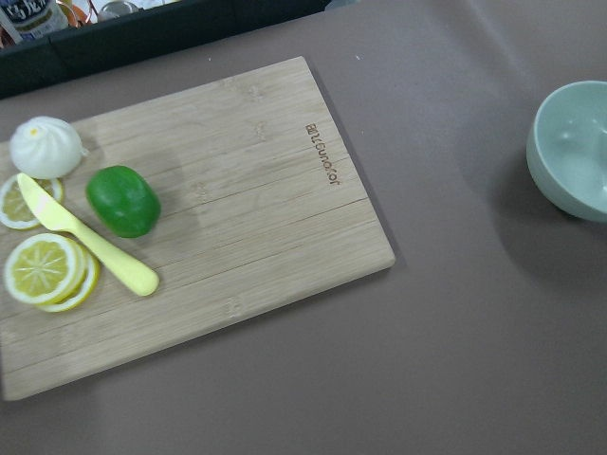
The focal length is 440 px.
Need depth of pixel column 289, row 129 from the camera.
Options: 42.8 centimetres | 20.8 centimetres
42.8 centimetres
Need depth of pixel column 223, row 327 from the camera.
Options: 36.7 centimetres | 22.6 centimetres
36.7 centimetres
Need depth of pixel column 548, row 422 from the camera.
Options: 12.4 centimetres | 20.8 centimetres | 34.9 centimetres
34.9 centimetres
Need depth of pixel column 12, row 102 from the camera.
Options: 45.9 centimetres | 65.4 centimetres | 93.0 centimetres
45.9 centimetres
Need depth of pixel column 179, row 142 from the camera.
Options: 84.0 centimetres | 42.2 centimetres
42.2 centimetres
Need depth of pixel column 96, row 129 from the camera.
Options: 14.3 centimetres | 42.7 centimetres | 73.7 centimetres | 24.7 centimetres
42.7 centimetres
